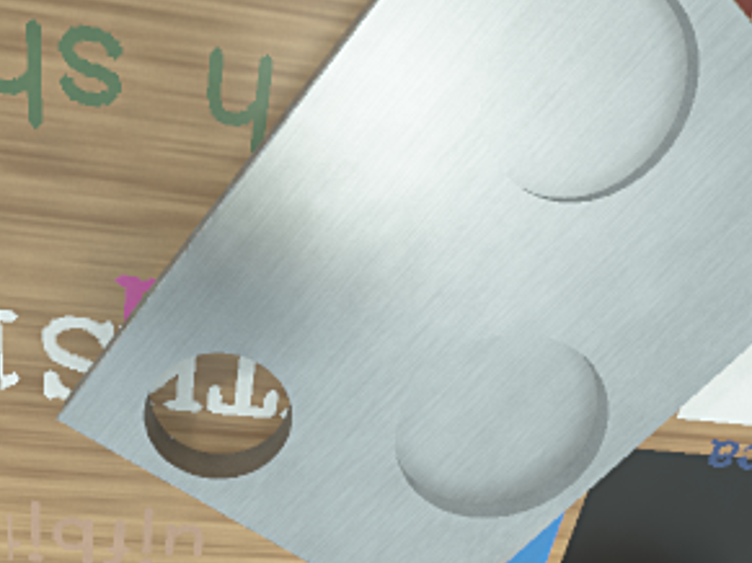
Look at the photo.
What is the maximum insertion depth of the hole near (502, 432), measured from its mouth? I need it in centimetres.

0.6

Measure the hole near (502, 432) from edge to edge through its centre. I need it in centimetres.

5.5

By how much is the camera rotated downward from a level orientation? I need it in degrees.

67

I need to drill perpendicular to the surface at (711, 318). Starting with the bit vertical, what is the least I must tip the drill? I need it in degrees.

0

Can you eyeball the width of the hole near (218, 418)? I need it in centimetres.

3.5

